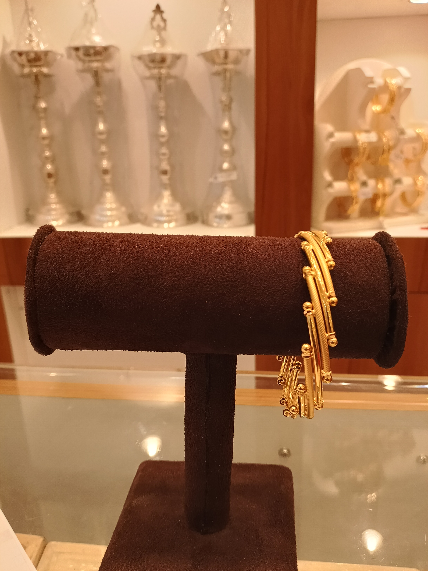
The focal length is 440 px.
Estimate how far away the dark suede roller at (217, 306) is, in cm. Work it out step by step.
Opposite edges: (25, 292), (407, 301)
Real size ~ 15.3 cm
Size in pixels = sqrt((407 - 25)**2 + (301 - 292)**2) = 382 px
Depth = focal length * real size / size in pixels = 440 * 15.3 / 382 = 17.6 cm
